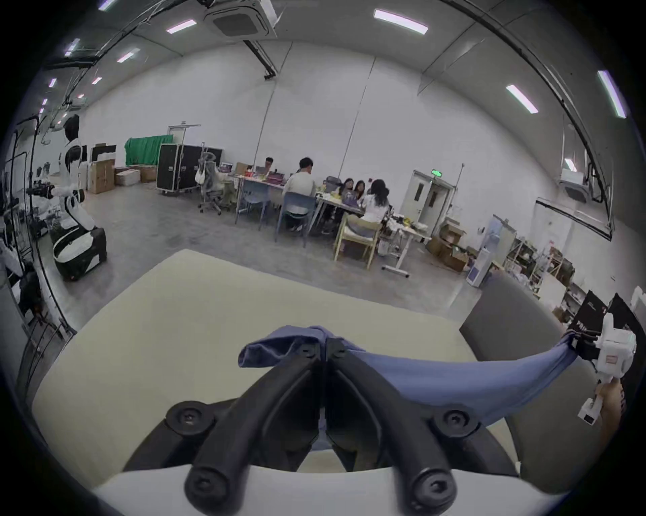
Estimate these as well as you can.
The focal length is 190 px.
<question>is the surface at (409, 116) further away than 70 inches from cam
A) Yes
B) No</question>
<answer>A)</answer>
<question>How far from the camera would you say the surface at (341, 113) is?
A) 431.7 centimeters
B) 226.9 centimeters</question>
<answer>A)</answer>
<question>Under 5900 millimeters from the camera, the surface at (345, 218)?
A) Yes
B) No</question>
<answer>A)</answer>
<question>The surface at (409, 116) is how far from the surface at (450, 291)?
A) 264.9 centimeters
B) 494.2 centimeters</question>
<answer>B)</answer>
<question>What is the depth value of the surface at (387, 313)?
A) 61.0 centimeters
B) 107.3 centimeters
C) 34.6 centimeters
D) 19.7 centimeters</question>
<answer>B)</answer>
